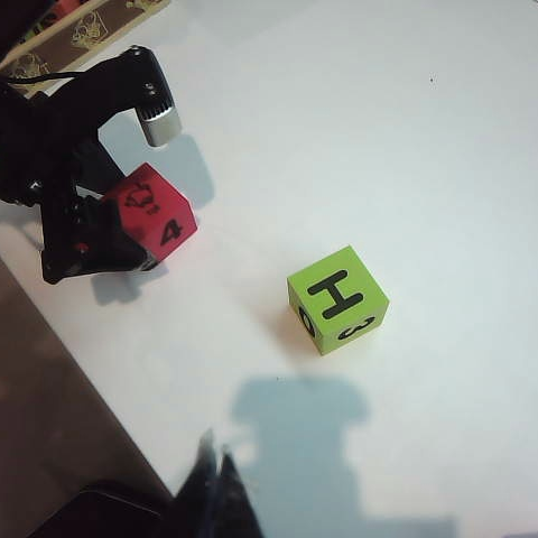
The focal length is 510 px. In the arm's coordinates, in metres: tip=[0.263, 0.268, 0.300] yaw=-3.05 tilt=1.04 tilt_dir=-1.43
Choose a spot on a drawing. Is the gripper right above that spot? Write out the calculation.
Drawing: pixel (139, 195)
Going straight down, the gripper lands at: (285, 517)
Error right in the picture ≈ -0.110 m
Error up in the picture ≈ 0.216 m
Picture right, in the arm's axes = (cos(yaw), sin(yaw)) = (cos(-3.05), sin(-3.05)) = (-0.996, -0.091)
Picture up, in the arm's axes = (-sin(yaw), cos(yaw)) = (0.091, -0.996)
Move = error right · picture right + error up · picture up = -0.110 · (-0.996, -0.091) + 0.216 · (0.091, -0.996) = (0.129, -0.205) m
New position = tip + move = (0.263, 0.268) + (0.129, -0.205) = (0.392, 0.063) m
Distance to move = √(0.129² + (-0.205)²) = 0.242 m
Lined up (within 0.02 m)? 0.242 ≥ 0.02, so no
